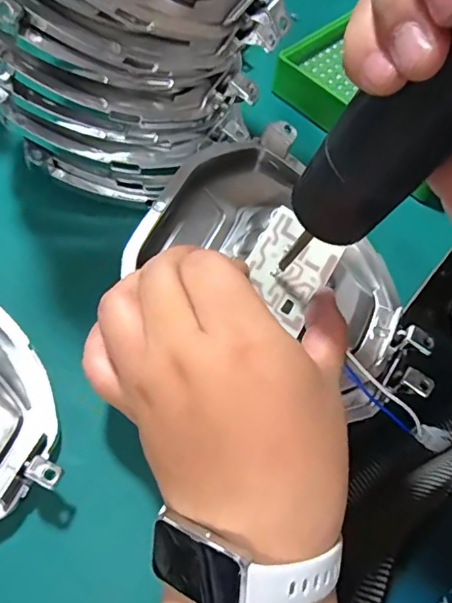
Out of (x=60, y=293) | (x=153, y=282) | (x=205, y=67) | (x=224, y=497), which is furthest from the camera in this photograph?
(x=60, y=293)

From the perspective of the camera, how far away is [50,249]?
29.8 cm

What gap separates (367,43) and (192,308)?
0.344ft

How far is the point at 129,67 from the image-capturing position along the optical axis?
0.239m

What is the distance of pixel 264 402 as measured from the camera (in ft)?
0.601

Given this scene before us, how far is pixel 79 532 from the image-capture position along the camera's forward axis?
233mm

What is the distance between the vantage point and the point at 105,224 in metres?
0.310

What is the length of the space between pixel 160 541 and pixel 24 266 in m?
0.167

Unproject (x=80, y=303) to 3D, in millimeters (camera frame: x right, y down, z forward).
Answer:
(-79, 1, 283)

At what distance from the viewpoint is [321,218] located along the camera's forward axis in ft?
0.634

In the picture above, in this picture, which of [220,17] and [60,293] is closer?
[220,17]

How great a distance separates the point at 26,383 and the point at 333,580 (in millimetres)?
162

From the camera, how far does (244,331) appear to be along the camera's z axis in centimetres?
18.5

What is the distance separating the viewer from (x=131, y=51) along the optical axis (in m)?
0.233

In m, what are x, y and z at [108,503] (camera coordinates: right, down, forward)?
(-0.054, 0.093, 0.241)

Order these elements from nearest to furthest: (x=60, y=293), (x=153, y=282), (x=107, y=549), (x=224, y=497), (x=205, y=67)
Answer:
(x=224, y=497), (x=153, y=282), (x=107, y=549), (x=205, y=67), (x=60, y=293)

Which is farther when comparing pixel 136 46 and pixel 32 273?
pixel 32 273

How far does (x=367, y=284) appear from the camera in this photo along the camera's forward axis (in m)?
0.279

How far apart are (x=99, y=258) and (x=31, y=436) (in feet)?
0.350

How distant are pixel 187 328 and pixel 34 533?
0.121 meters

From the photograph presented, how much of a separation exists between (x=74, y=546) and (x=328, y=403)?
0.130m

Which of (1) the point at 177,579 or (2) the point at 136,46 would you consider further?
(2) the point at 136,46

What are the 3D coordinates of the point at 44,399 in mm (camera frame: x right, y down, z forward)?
(-88, 48, 252)
